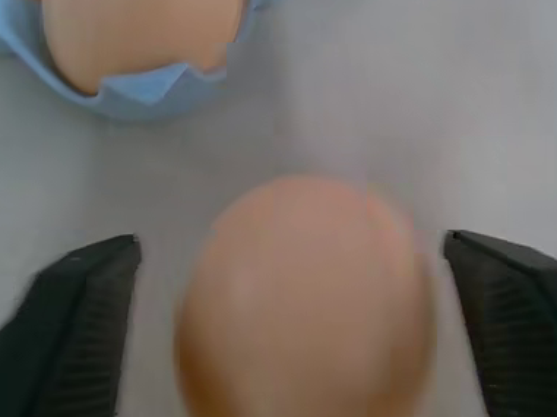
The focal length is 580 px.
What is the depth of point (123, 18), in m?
0.11
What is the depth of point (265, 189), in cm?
9.4
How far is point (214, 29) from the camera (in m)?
0.12
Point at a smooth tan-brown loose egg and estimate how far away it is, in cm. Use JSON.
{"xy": [304, 331], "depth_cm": 7.9}
